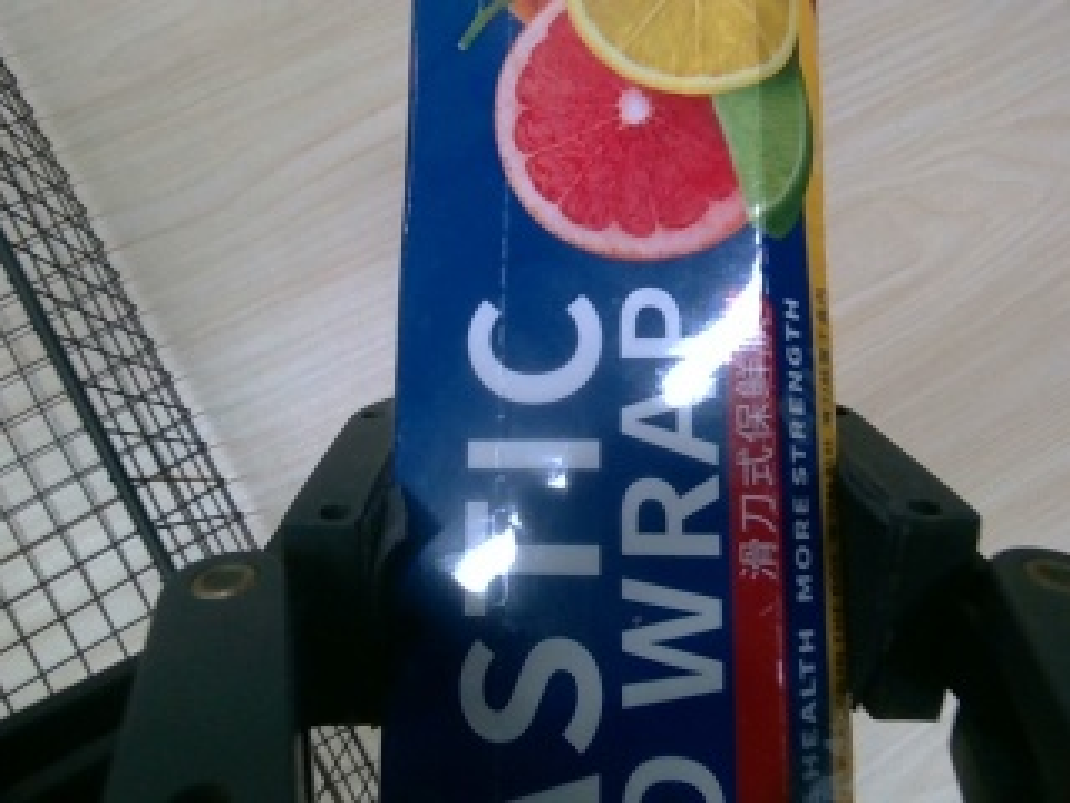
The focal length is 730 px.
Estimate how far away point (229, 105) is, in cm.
25.2
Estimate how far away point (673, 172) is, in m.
0.072
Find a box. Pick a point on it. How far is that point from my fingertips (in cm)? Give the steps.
Where the fingertips would meet: at (594, 443), depth ≈ 11.2 cm
Box: at (620, 670), depth ≈ 6.6 cm
Ahead = object depth - fingertip depth = 6.6 - 11.2 = -4.6 cm
Right of the fingertips ≈ -0.2 cm
Down from the fingertips ≈ 1.8 cm
Distance = √(ahead² + right² + down²) = √((-4.6)² + (-0.2)² + 1.8²) = 4.9 cm
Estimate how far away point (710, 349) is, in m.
0.069
